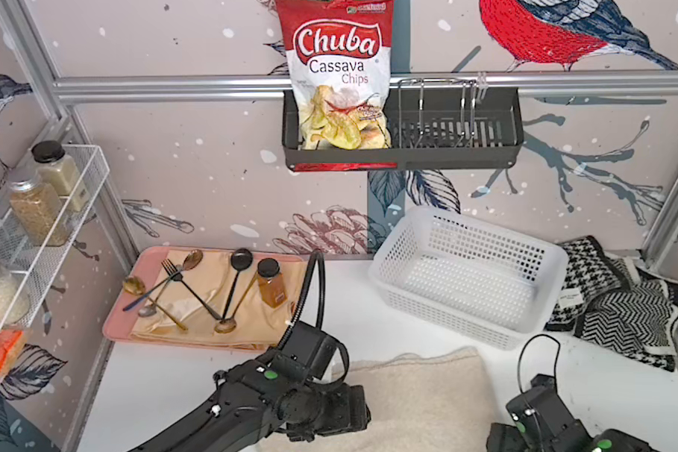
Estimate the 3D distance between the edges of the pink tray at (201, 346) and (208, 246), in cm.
24.7
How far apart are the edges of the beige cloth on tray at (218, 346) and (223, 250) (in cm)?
23.9
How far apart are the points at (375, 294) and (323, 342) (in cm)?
45.8
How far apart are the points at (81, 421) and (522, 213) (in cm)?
100.0
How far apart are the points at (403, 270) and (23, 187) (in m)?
0.710
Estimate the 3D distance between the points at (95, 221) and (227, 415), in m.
0.766
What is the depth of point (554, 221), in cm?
123.0
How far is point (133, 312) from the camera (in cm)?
113.5
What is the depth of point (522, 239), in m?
1.134
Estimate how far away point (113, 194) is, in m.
1.131
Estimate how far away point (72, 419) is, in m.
1.030
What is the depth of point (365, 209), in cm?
120.8
